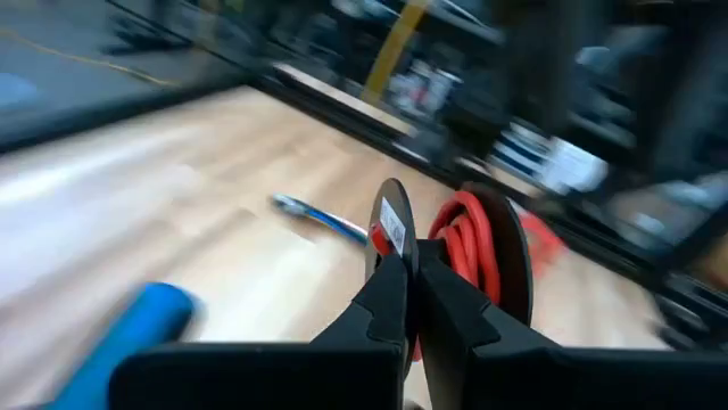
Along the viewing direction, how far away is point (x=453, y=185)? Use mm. I'd estimate 604 millimeters.
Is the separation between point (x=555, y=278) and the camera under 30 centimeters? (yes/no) no
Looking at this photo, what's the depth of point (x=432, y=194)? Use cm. 56.9 centimeters from the camera.
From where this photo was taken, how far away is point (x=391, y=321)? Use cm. The depth is 6.6 centimeters.
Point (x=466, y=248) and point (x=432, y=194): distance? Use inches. The distance is about 18.0 inches.
